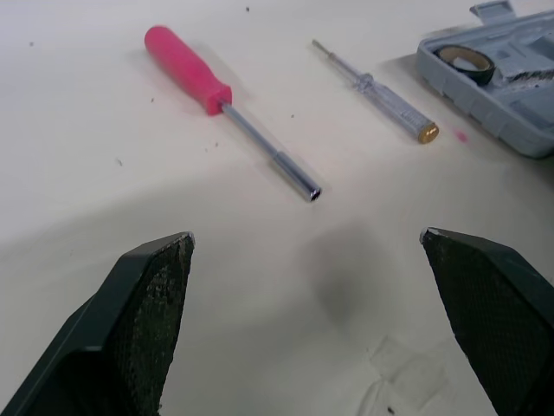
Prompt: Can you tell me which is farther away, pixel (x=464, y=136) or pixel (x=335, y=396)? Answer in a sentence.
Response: I'd go with pixel (x=464, y=136).

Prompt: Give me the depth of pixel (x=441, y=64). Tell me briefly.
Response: Approximately 20.6 cm.

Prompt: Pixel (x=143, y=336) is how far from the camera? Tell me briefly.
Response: Roughly 6.6 cm.

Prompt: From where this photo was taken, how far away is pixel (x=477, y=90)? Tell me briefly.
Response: Around 19.5 cm.

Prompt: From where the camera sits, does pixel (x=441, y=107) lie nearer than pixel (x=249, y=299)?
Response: No.

